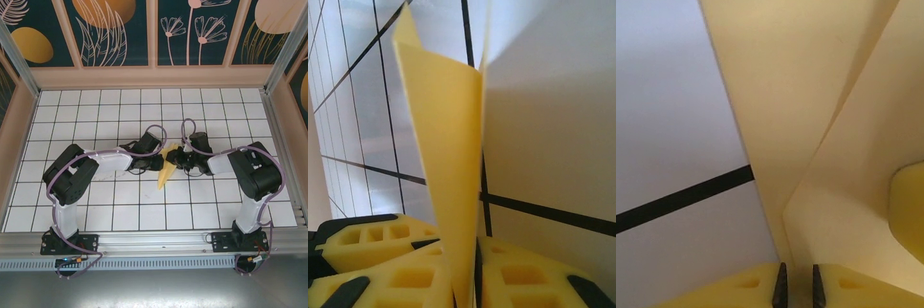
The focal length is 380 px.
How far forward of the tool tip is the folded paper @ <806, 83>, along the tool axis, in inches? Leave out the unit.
1.0
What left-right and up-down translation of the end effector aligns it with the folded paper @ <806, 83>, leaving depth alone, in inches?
0.1 to the right and 1.7 up
